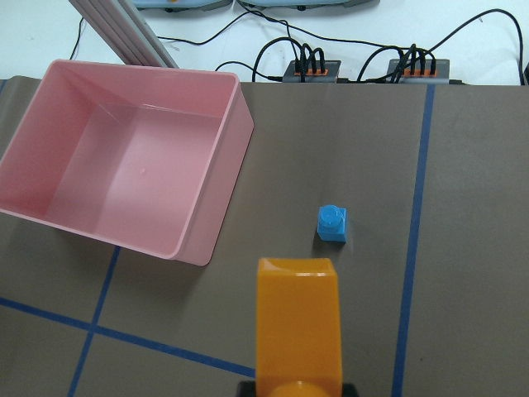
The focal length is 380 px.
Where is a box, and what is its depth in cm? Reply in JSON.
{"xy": [124, 156], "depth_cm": 60.9}
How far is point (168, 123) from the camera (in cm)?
60.8
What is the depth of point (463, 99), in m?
0.49
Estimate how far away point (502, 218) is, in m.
0.43
